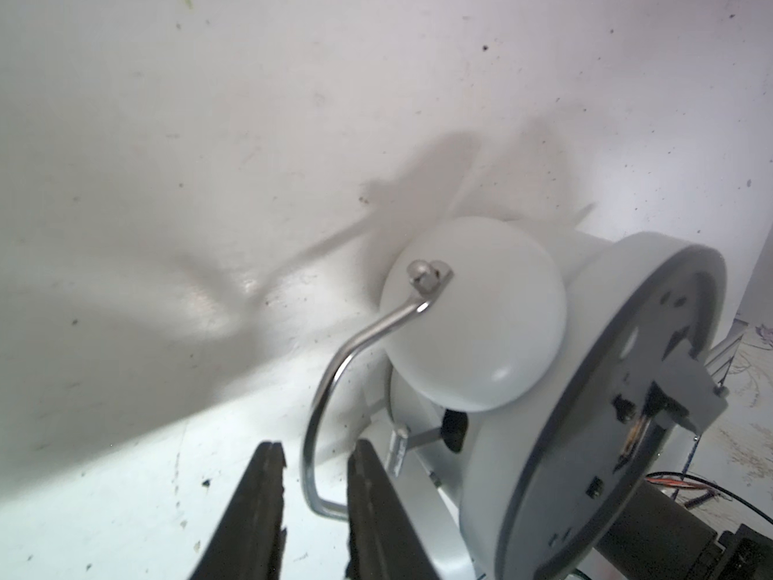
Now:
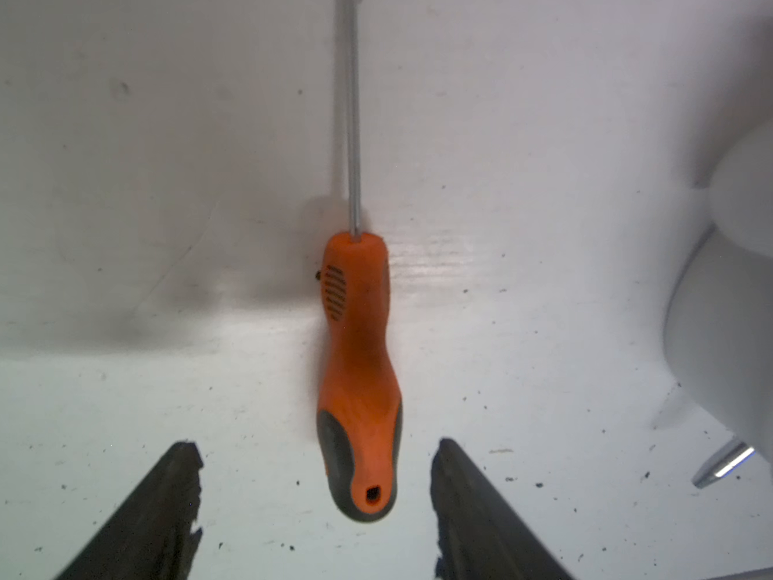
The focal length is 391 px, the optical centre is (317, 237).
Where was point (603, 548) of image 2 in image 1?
out of view
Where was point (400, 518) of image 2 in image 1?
out of view
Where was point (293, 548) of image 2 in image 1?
out of view
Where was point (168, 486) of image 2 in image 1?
on the gripper
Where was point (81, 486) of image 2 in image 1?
out of view
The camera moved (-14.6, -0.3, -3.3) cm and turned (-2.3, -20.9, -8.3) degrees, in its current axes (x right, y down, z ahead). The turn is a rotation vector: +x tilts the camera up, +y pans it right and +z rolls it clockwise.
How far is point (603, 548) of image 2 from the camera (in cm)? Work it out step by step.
Same point in image 1: out of view, so can't triangulate
Depth ≈ 19.0 cm
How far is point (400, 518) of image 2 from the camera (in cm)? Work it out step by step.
Same point in image 1: out of view, so can't triangulate
Depth ≈ 16.1 cm
